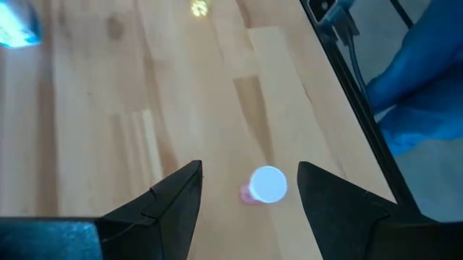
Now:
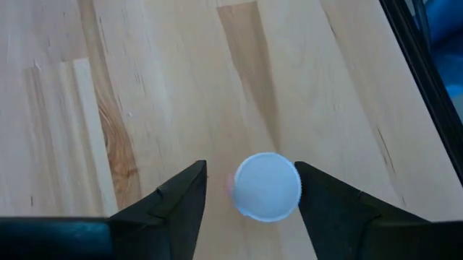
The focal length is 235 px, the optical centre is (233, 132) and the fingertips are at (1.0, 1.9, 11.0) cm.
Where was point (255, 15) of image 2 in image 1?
[257, 85]
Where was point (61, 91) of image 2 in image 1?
[133, 131]
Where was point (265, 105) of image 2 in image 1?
[263, 141]
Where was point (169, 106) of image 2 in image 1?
[201, 141]
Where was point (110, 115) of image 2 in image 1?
[164, 148]
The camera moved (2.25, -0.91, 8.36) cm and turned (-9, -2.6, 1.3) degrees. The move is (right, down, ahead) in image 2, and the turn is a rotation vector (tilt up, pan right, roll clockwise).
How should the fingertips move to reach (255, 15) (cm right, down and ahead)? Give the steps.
Match in image 1: (257, 85)
Lens distortion: small
Without the rotation = (257, 85) rotated by (9, 2.6, -1.3) degrees = (268, 44)
Parallax in y = 44 − 15 = 29 px
Pixels from centre = 44 − 132 = -88 px
Depth = (focal length × move down − pixels from centre × move ahead) ÷ parallax = (235 × (-0.91) − (-88) × 8.36) ÷ 29 = (-213.85 − (-735.68)) ÷ 29 = 521.83 ÷ 29 = 18.0 cm
Right of the camera = (x − centre x) × depth ÷ focal length = (255 − 233) × 18.0 ÷ 235 = 1.7 cm
Down from the camera = (y − centre y) × depth ÷ focal length = (15 − 132) × 18.0 ÷ 235 = -9.0 cm
Offset = (right, down, depth) − fingertips = (1.7, -9.0, 18.0) − (1.0, 1.9, 11.0) = (0.7, -10.9, 7.0) cm
Between the fingers? no
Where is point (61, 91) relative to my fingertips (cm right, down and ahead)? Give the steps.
Match in image 1: (133, 131)
Lens distortion: small
Without the rotation = (133, 131) rotated by (9, 2.6, -1.3) degrees = (144, 96)
Parallax in x = 144 − 61 = 83 px
Pixels from centre = 144 − 233 = -89 px
Depth = (focal length × move right − pixels from centre × move ahead) ÷ parallax = (235 × 2.25 − (-89) × 8.36) ÷ 83 = (528.75 − (-744.04)) ÷ 83 = 1272.79 ÷ 83 = 15.3 cm
Right of the camera = (x − centre x) × depth ÷ focal length = (61 − 233) × 15.3 ÷ 235 = -11.2 cm
Down from the camera = (y − centre y) × depth ÷ focal length = (91 − 132) × 15.3 ÷ 235 = -2.7 cm
Offset = (right, down, depth) − fingertips = (-11.2, -2.7, 15.3) − (1.0, 1.9, 11.0) = (-12.2, -4.6, 4.3) cm
Between the fingers? no
